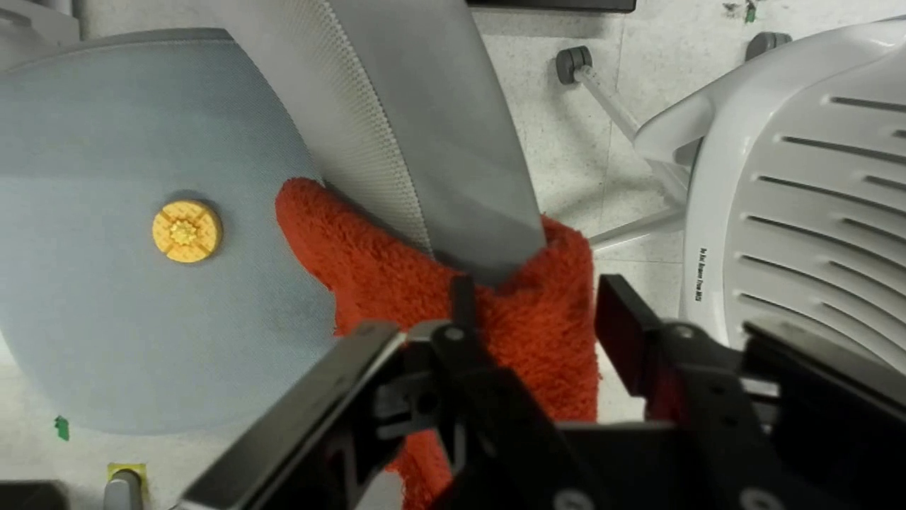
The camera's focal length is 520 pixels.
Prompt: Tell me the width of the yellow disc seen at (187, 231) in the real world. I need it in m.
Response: approximately 0.075 meters

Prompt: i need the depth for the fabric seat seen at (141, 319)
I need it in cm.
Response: approximately 62.7 centimeters

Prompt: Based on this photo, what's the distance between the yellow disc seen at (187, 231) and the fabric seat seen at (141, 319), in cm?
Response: approximately 13.1 centimeters

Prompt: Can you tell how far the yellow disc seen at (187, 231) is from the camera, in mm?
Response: approximately 593 millimeters

